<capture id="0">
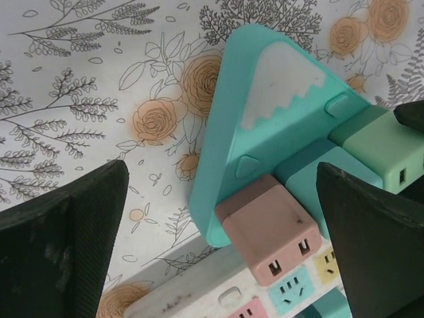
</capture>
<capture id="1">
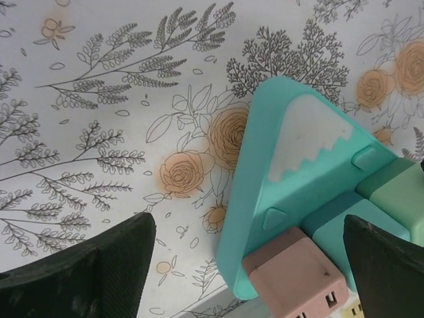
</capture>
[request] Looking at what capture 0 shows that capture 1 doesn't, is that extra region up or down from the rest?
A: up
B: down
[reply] B
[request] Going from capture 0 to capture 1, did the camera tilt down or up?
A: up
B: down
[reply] A
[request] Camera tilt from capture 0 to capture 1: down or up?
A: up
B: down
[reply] A
